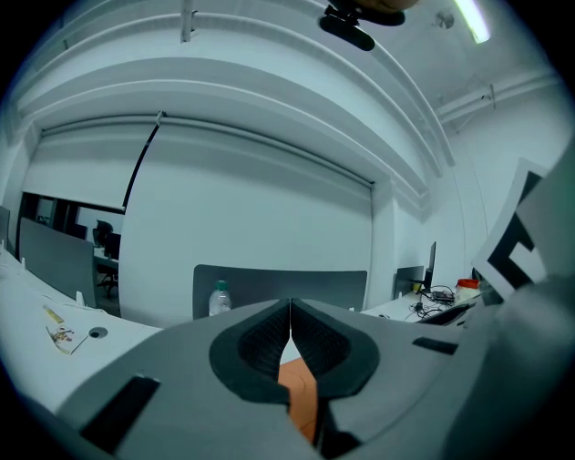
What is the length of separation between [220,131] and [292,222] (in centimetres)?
73.8

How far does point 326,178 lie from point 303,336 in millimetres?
1057

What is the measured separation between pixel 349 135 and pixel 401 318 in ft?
4.280

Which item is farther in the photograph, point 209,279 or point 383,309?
point 383,309

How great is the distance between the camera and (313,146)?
2.880 feet

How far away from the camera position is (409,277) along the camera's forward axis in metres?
0.968

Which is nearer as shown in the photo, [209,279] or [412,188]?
[209,279]

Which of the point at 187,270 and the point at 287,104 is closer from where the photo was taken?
the point at 187,270

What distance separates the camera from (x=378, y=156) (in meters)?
1.058

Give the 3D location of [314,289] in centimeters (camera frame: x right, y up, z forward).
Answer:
(11.6, -25.1, 55.1)

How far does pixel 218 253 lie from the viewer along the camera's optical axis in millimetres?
658

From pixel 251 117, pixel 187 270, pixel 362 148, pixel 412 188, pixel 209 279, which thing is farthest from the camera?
pixel 412 188

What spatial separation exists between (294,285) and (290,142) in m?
0.898

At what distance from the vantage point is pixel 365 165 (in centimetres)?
98.0

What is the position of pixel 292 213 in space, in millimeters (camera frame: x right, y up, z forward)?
(28, 101, 843)

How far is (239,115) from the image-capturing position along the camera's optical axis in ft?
2.136

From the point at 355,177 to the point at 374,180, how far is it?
239 mm

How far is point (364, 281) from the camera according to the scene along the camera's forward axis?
685 mm

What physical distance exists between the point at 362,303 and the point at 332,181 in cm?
86.7

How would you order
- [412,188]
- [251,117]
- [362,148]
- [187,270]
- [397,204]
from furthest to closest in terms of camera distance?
[412,188]
[397,204]
[362,148]
[251,117]
[187,270]

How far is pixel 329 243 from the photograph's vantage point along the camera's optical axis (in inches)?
36.74

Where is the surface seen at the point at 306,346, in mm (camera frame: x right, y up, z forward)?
(14, -84, 82)

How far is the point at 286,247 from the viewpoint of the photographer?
0.807m
